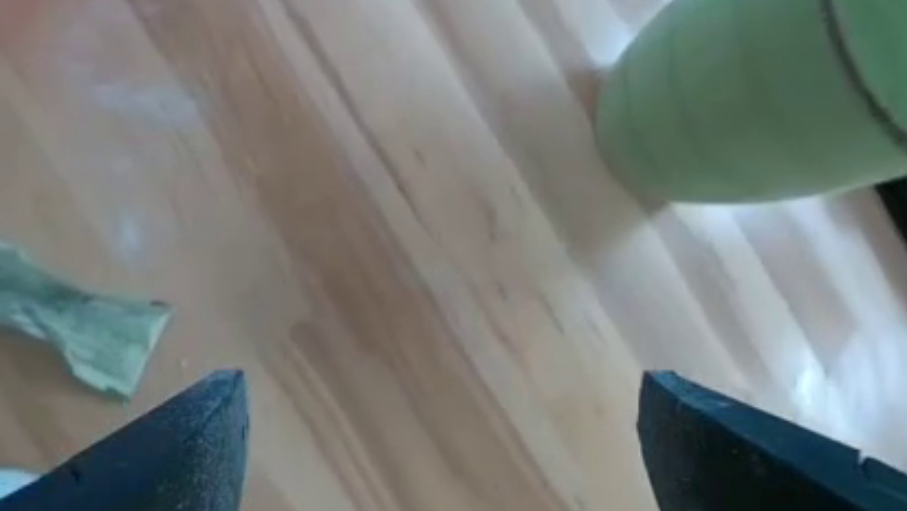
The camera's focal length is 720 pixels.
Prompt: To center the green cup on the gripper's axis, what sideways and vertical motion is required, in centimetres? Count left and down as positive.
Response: [-10.4, -3.7]

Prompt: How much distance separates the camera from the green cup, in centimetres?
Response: 19.3

